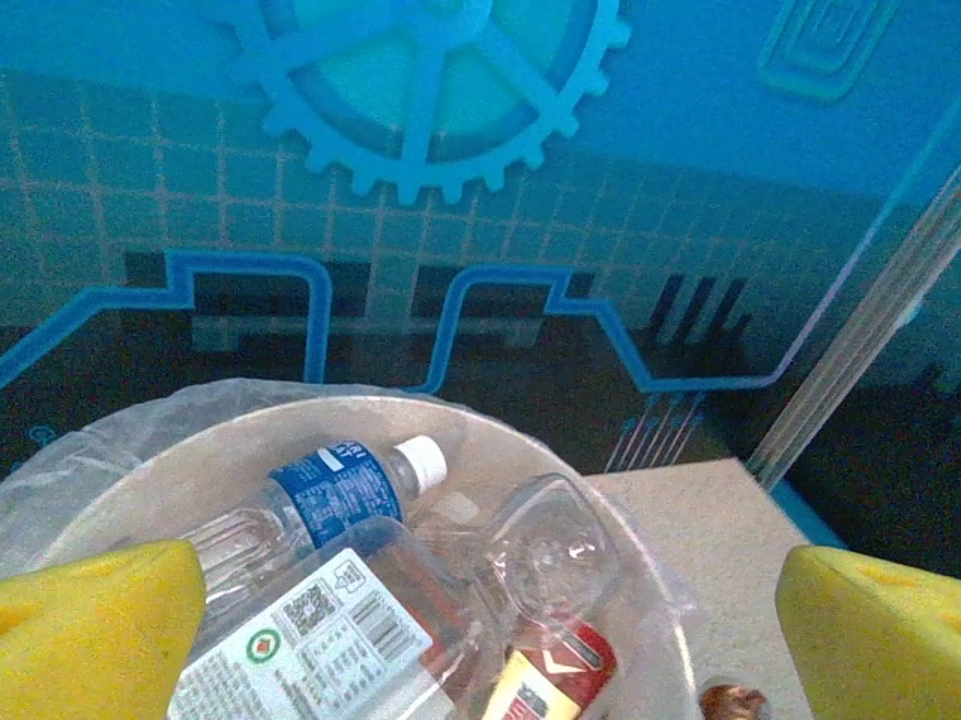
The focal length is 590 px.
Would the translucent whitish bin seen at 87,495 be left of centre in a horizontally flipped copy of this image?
no
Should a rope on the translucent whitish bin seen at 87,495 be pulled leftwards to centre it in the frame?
no
